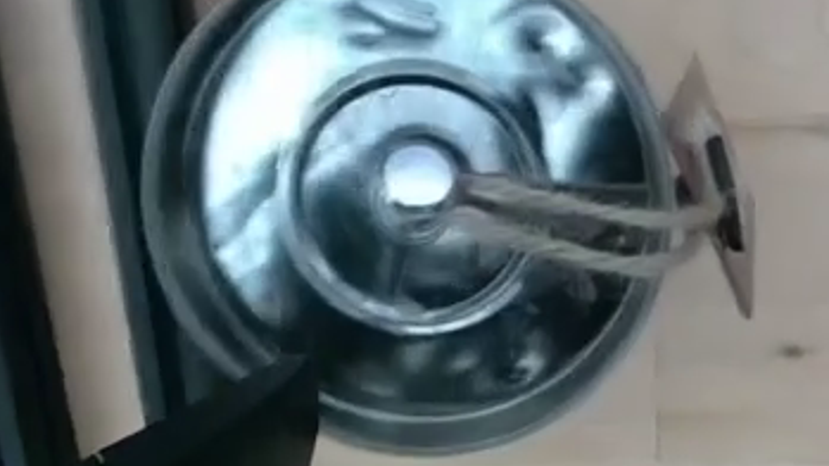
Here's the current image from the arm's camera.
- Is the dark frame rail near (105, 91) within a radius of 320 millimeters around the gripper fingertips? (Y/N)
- Y.
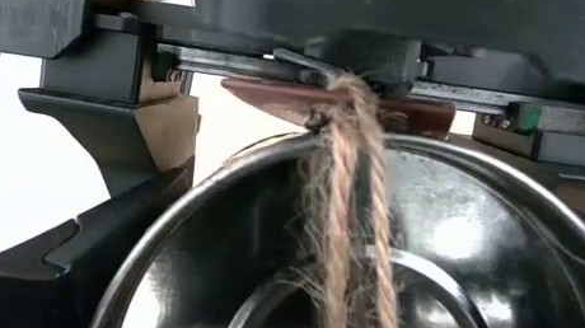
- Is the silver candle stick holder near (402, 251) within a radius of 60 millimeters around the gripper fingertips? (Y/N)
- Y.
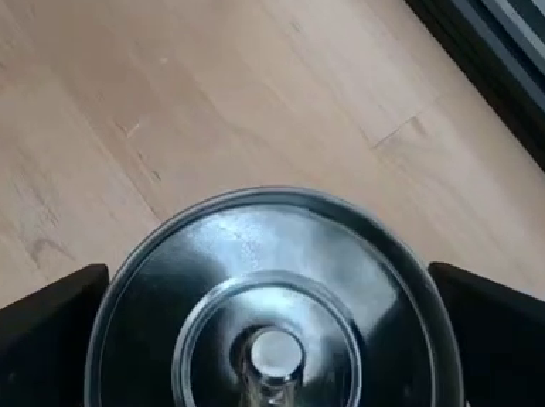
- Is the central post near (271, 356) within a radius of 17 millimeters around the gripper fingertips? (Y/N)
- N.
